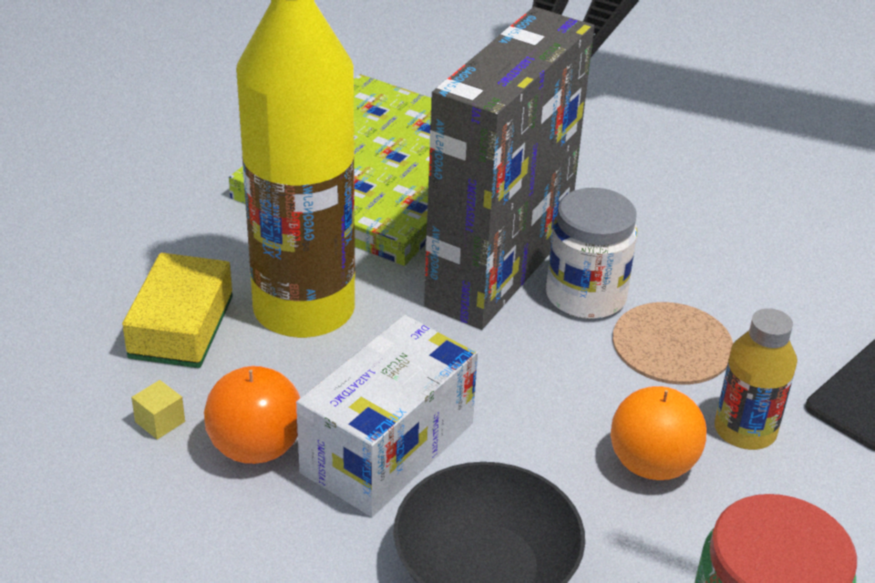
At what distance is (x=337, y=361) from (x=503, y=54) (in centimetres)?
28.3

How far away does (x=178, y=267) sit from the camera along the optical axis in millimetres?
1133

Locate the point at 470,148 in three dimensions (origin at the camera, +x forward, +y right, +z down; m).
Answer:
(1.039, 0.026, -0.111)

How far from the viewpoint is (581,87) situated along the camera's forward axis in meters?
1.145

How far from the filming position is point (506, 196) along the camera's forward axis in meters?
1.082

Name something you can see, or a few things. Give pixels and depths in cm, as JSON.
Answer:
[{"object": "sponge", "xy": [178, 310], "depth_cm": 109.0}, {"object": "coaster", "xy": [672, 342], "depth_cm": 113.2}]

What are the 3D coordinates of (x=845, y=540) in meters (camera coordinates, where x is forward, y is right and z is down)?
(0.778, 0.235, 0.144)

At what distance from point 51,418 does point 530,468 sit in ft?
1.222

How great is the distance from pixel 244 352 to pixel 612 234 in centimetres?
31.7

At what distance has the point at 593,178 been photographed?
1.326 metres

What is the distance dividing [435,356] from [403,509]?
124 millimetres

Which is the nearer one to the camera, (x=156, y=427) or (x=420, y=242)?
(x=156, y=427)

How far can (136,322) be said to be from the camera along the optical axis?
1076 mm

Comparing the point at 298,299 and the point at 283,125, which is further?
the point at 298,299

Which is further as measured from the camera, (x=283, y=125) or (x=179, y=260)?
(x=179, y=260)

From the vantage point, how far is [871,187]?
1330 mm

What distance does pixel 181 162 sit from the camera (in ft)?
4.342

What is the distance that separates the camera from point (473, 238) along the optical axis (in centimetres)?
108.9
